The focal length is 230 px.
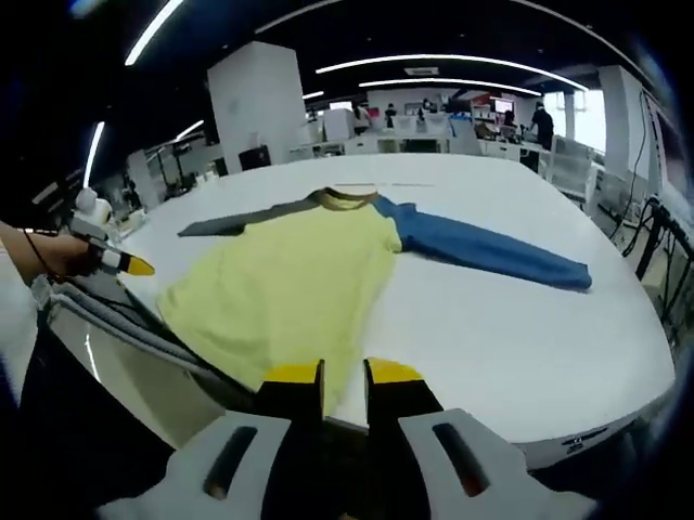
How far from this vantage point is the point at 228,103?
97.95 inches

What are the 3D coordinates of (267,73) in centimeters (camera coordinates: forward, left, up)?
(230.5, 108.2, 263.7)

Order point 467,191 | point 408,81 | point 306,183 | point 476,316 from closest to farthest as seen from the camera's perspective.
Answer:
point 476,316, point 467,191, point 306,183, point 408,81

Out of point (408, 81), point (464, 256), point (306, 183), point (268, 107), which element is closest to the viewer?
point (464, 256)

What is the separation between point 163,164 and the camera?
4.276m

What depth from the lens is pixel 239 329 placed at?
21.9cm

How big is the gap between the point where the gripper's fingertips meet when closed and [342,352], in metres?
0.056

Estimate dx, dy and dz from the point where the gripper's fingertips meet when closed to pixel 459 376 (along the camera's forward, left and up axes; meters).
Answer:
(0.019, -0.079, -0.037)

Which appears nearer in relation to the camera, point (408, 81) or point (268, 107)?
point (268, 107)

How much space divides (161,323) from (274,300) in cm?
20.2

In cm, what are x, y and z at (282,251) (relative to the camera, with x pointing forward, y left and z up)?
(35.6, 9.8, 1.2)

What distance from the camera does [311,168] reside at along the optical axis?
39.09 inches

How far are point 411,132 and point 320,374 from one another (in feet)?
8.491

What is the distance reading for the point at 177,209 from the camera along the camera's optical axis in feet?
3.015

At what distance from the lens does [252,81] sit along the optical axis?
2.251m

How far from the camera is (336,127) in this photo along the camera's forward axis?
2357 mm

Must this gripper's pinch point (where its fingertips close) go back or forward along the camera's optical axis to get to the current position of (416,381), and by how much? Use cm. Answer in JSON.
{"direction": "back", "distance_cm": 5.1}

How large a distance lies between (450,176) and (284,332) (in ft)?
2.150

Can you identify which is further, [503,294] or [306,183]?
[306,183]

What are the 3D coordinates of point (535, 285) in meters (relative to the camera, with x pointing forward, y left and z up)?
(0.204, -0.230, -0.031)

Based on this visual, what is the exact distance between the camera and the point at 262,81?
231.4cm

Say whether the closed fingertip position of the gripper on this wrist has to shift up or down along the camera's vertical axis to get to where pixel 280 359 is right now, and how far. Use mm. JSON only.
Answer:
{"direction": "down", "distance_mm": 31}

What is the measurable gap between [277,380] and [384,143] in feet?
9.125

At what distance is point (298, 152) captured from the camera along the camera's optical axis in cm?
302.8

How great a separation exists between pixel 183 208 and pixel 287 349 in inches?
41.34

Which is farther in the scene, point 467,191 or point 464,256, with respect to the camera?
point 467,191

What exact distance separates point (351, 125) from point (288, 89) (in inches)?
54.92
